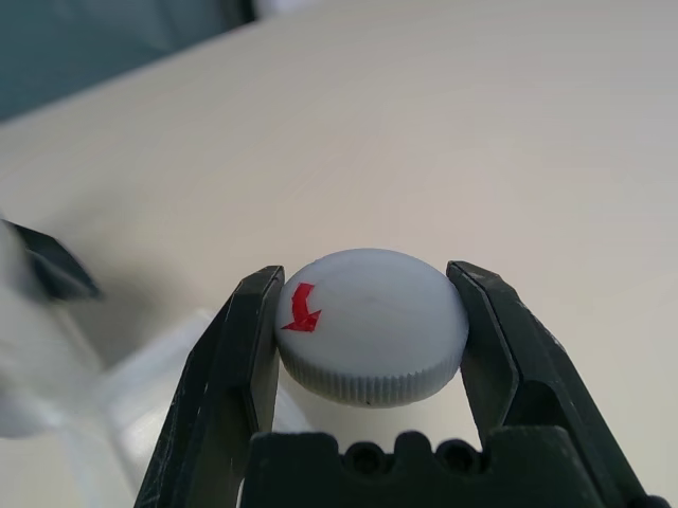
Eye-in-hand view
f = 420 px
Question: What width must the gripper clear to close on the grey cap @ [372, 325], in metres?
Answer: 0.048 m.

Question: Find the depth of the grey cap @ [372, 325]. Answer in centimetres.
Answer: 10.4 cm.

